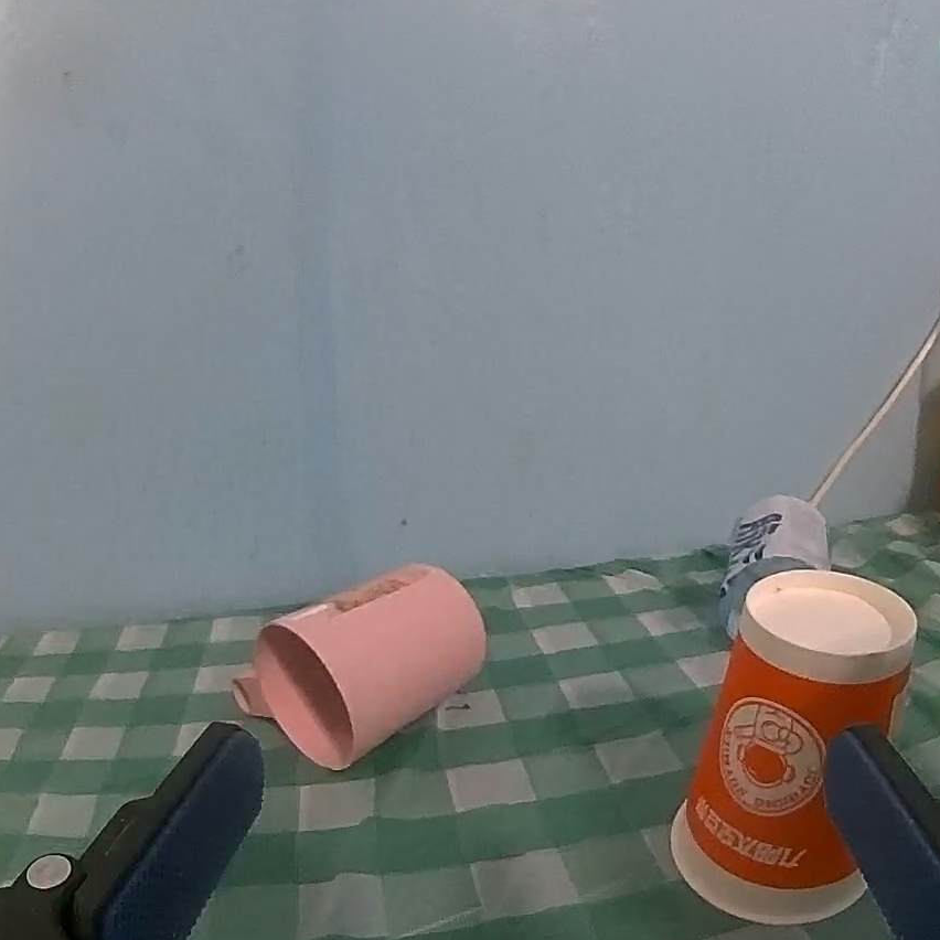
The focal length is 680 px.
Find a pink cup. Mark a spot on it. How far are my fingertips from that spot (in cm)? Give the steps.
Where the fingertips would meet: at (537, 703), depth ~ 13.1 cm
Pink cup: at (351, 669), depth ~ 26.7 cm
Ahead = object depth - fingertip depth = 26.7 - 13.1 = 13.6 cm
Right of the fingertips ~ -7.6 cm
Down from the fingertips ~ 2.4 cm
Straight-line distance = sqrt(ahead**2 + right**2 + down**2) = sqrt(13.6**2 + (-7.6)**2 + 2.4**2) = 15.8 cm
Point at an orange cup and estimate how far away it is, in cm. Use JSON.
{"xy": [822, 649], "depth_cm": 18.2}
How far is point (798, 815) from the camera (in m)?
0.19
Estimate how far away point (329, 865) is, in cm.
23.2
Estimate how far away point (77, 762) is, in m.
0.27
